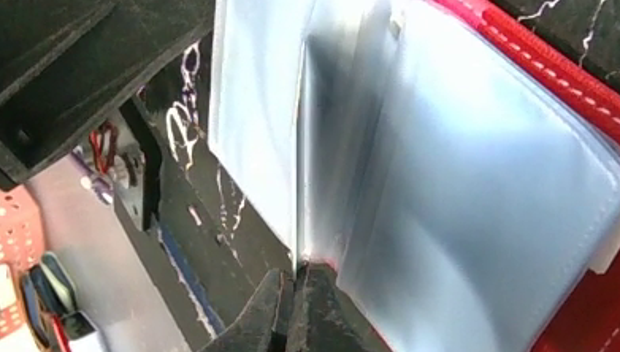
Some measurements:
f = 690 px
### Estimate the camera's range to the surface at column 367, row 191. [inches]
6.8in

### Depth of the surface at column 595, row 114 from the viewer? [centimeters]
11.8cm

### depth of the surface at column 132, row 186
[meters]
0.381m

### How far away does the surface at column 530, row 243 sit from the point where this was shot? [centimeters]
13.1cm

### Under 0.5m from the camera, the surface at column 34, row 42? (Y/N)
Y

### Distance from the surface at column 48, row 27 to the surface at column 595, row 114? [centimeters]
14.9cm

